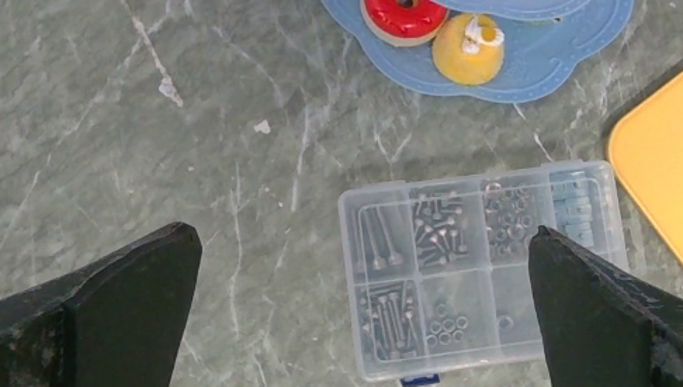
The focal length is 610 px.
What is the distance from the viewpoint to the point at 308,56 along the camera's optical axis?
48.2cm

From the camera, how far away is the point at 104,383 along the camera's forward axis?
0.106m

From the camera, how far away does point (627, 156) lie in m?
0.469

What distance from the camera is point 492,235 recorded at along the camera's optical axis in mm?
432

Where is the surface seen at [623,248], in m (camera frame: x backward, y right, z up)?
(-0.429, 0.205, -0.040)

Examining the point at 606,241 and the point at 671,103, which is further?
the point at 671,103

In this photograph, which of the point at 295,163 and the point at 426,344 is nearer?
the point at 426,344

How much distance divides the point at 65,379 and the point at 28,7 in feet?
1.572

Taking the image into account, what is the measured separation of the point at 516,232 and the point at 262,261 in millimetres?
192

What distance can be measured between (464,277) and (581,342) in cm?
32.7

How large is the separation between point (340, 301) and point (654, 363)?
0.397 metres

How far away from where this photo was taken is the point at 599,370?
0.100 metres

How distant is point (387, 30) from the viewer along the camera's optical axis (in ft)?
1.487

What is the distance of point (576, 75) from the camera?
477 millimetres

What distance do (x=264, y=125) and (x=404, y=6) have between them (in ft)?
0.465

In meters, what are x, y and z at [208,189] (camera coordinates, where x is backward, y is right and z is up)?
(-0.477, -0.101, 0.004)

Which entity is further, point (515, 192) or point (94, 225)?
point (94, 225)

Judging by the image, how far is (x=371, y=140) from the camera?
1.564 feet

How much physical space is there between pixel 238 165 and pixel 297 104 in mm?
66

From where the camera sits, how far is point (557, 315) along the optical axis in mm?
123

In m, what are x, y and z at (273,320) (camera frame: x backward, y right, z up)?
(-0.469, -0.050, -0.095)
